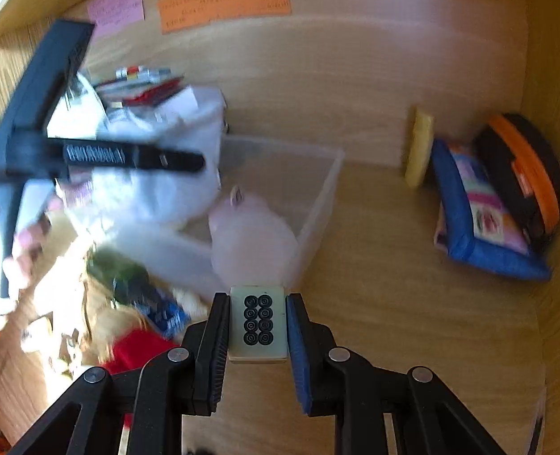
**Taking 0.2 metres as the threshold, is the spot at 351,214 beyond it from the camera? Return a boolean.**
True

